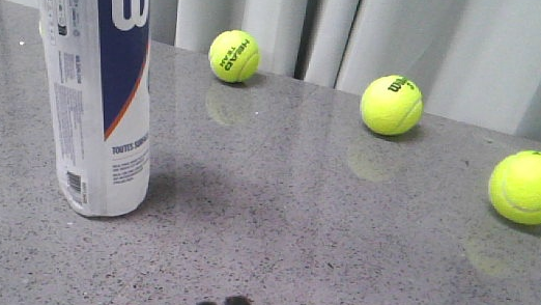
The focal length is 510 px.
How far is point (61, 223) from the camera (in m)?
0.405
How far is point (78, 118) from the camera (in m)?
0.359
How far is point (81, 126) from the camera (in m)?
0.363
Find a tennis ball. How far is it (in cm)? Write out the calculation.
Pixel: (392, 101)
Endpoints: (361, 105), (422, 105)
Apparent size = 422 - 361 = 61 px
Real size ≈ 6.5 cm
Depth = focal length * real size / apparent size = 510 * 6.5 / 61 = 54.3 cm
